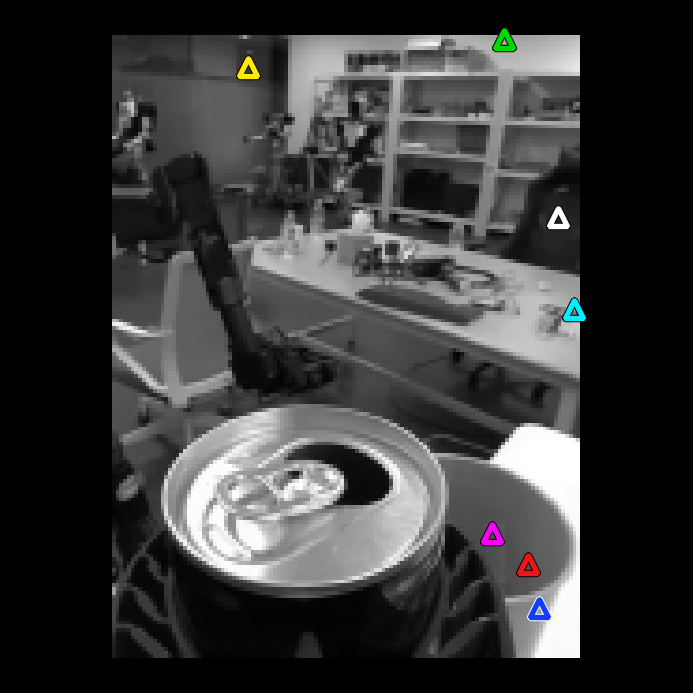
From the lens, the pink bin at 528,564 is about 1.5 ft away.
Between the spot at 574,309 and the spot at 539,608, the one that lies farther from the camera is the spot at 574,309.
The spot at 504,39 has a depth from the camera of 21.0 ft.
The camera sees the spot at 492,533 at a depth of 1.6 ft.
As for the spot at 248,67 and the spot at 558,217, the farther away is the spot at 248,67.
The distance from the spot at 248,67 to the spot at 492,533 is 27.2 ft.
